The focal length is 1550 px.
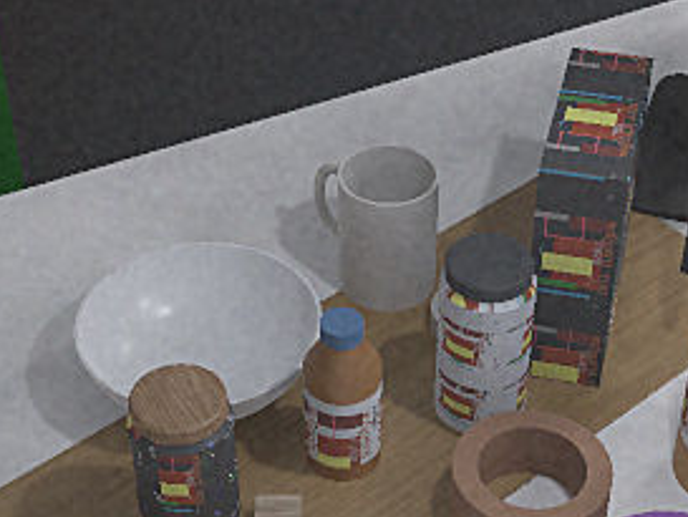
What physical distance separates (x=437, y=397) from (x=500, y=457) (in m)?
0.07

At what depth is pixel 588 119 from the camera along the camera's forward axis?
3.679ft

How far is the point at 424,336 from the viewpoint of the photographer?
124.2 centimetres

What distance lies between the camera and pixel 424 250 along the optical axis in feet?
4.07

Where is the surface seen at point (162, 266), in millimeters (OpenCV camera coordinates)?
(-145, 6, 1242)

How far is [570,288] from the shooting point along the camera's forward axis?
1140mm

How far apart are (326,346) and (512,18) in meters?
1.97

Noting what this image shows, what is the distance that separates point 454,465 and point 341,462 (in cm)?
8.8

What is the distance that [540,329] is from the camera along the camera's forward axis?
1172 millimetres

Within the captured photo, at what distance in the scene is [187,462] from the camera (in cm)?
101.3

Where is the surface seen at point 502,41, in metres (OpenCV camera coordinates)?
(0.293, -0.399, 2.879)

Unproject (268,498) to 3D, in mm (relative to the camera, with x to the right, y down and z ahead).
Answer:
(-53, 169, 1089)

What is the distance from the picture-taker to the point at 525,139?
144.9cm

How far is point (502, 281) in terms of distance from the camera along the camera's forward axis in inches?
41.96

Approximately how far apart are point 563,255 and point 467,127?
0.37 m

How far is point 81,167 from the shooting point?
2.59m
